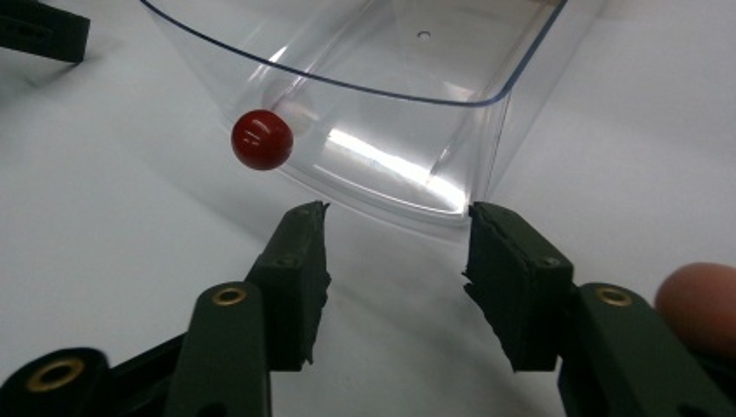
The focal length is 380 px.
Input: What's the distance to the red knob at <261, 138> from the camera position, in inches? Number only.
Output: 4.2
Input: How much distance separates the camera from the surface at <514, 65>, in inches? Number only.
Output: 6.6
Input: From this vantage point, how far off is the surface at <648, 379>, in inches? Number only.
Output: 1.9
Input: Along the viewing direction, how far away is the surface at <332, 87>, in inches? Number only.
Output: 6.8
Input: depth check: the surface at <518, 238> beyond the surface at <587, 68>?
Output: No
Input: Between the red knob at <261, 138> and the surface at <443, 334>, what's the distance, in inches? Number only.
Output: 3.0
Input: Could you work out the distance between the surface at <514, 65> and the surface at <648, 379>, in inches? Number only.
Output: 5.9
Input: Under 6.2 inches from the camera, the surface at <443, 334>?
Output: Yes
